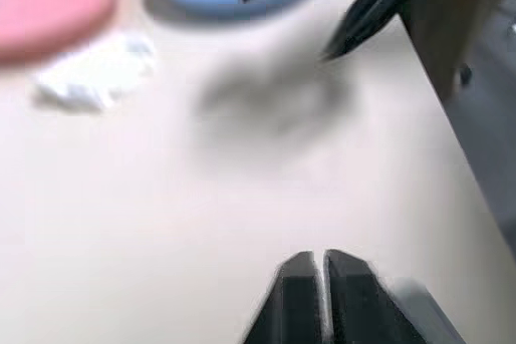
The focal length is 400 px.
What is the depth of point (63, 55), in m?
0.37
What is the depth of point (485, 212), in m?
0.22
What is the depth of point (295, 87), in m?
0.30
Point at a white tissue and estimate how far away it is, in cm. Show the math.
Position in the image: (91, 77)
Endpoints: (47, 98), (153, 52)
Span in pixels = √((153 - 47)² + (98 - 52)²) = 116 px
Actual span ≈ 9.9 cm
Distance from the camera = focal length · actual span / span in pixels = 400 · 9.9 / 116 = 34.1 cm
